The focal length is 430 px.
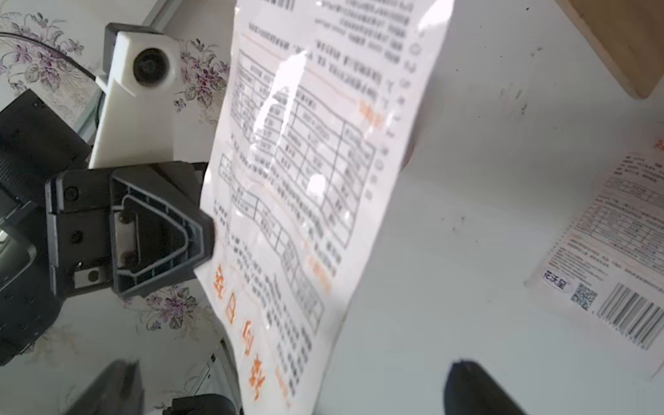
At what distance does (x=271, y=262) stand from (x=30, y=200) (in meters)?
0.22

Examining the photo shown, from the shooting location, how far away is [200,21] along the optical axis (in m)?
0.67

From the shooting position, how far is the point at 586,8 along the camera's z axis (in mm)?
363

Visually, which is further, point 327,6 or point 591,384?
point 591,384

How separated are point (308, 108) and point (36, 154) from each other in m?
0.23

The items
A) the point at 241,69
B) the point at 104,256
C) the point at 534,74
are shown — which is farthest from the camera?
the point at 534,74

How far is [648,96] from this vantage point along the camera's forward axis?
1.378ft

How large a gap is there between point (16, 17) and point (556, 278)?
2.378 ft

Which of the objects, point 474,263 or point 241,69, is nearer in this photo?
point 241,69

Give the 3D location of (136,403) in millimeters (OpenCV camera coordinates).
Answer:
(-44, 40, 98)

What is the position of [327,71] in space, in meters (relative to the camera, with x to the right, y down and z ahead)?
(-0.002, -0.038, 0.127)

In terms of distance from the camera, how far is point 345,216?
116mm

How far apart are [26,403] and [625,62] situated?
0.89 meters

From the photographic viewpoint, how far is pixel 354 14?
114 millimetres

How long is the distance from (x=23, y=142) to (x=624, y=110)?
1.662ft

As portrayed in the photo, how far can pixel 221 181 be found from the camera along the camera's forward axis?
19.9 cm

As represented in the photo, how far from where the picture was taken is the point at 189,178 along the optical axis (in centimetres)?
23.0

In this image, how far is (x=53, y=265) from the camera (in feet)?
0.74

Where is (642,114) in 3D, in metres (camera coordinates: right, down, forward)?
(0.276, -0.082, 0.417)

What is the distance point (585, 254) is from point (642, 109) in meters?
0.14

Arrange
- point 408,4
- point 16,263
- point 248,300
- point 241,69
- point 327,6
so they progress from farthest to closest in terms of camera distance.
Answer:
point 16,263 → point 241,69 → point 248,300 → point 327,6 → point 408,4

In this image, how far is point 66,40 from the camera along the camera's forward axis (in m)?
0.58

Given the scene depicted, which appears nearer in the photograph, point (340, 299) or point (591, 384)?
point (340, 299)
